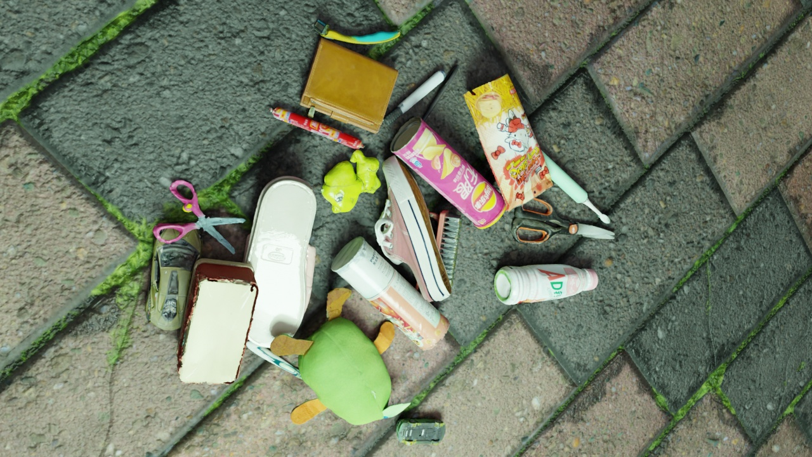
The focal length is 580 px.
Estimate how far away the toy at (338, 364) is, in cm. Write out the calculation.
Edge pixels: (271, 343), (391, 343)
True span across the line of sight ≈ 19.3 cm
Span in the image = 391 − 271 = 120 px
Depth = focal length × true span ÷ span in the image = 580 × 19.3 ÷ 120 = 93.3 cm
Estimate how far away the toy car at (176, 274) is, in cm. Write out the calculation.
Edge pixels: (186, 234), (173, 330)
True span across the line of sight ≈ 14.1 cm
Span in the image = √((186 − 173)² + (330 − 234)²) = 97 px
Depth = focal length × true span ÷ span in the image = 580 × 14.1 ÷ 97 = 84.3 cm
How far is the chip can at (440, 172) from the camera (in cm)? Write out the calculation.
Edge pixels: (398, 129), (497, 220)
True span across the line of sight ≈ 21.7 cm
Span in the image = √((497 − 398)² + (220 − 129)²) = 134 px
Depth = focal length × true span ÷ span in the image = 580 × 21.7 ÷ 134 = 93.9 cm
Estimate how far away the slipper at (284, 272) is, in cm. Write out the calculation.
Edge pixels: (281, 176), (268, 347)
True span across the line of sight ≈ 26.0 cm
Span in the image = √((281 − 268)² + (347 − 176)²) = 171 px
Depth = focal length × true span ÷ span in the image = 580 × 26.0 ÷ 171 = 88.2 cm
